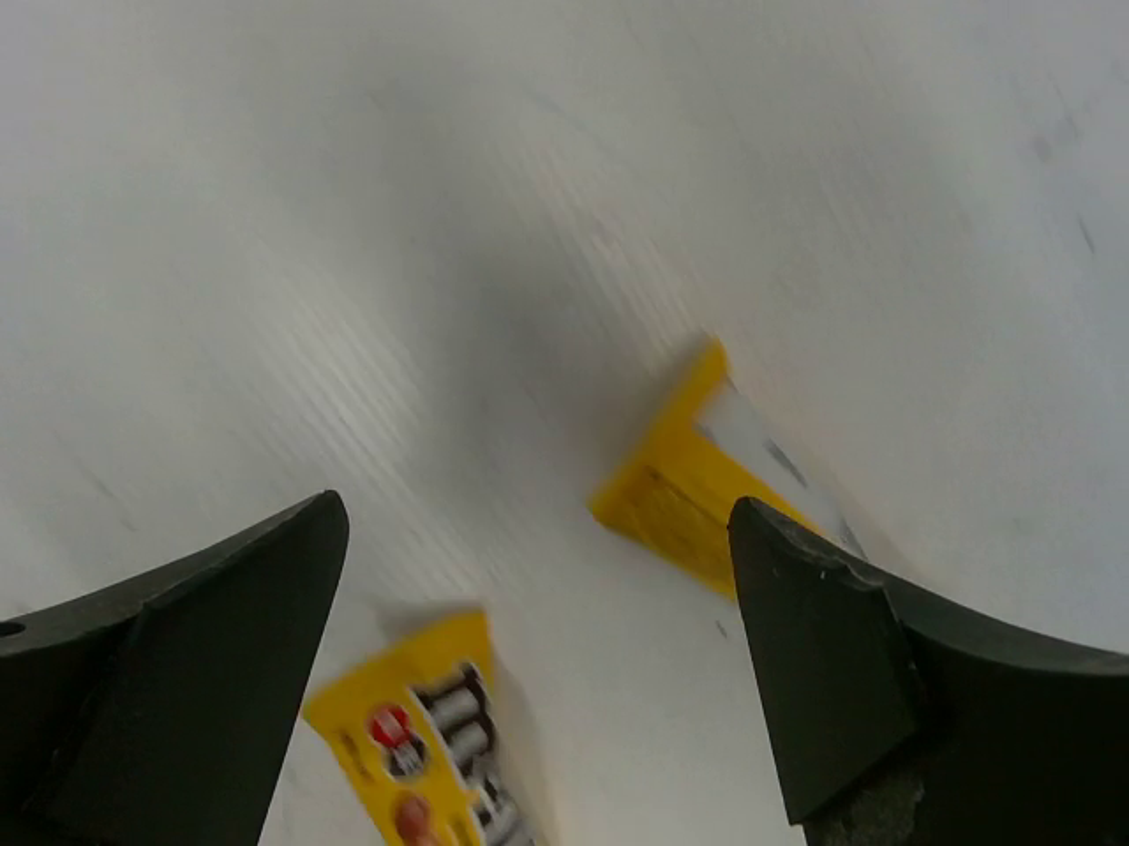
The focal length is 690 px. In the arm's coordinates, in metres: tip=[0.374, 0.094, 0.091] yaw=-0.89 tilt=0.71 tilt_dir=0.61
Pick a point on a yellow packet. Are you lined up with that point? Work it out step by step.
Yellow packet: pixel (406, 723)
Going straight down, the gripper lands at: (531, 442)
Offset right in the picture ≈ -0.037 m
Offset up in the picture ≈ -0.078 m
Picture right, in the arm's axes = (cos(yaw), sin(yaw)) = (cos(-0.89), sin(-0.89)) = (0.629, -0.777)
Picture up, in the arm's axes = (-sin(yaw), cos(yaw)) = (0.777, 0.629)
Move = offset right × picture right + offset up × picture up = -0.037 × (0.629, -0.777) + (-0.078) × (0.777, 0.629) = (-0.084, -0.020) m
Goal = tip + move = (0.374, 0.094) + (-0.084, -0.020) = (0.290, 0.074) m
Distance to move = √((-0.084)² + (-0.020)²) = 0.086 m
Lined up (within 0.02 m)? 0.086 ≥ 0.02, so no
